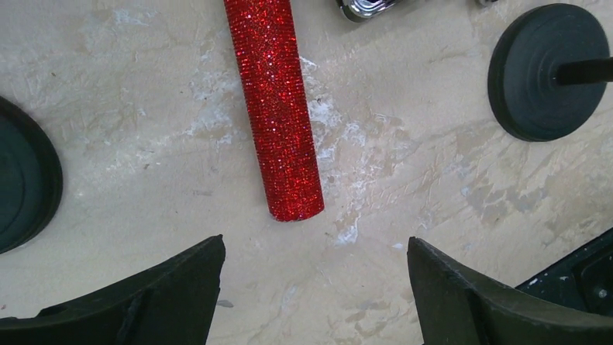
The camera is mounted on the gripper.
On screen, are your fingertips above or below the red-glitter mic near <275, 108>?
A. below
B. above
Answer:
A
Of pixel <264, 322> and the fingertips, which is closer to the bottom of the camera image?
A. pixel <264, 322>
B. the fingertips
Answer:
A
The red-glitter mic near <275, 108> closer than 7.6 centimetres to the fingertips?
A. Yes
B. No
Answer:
B
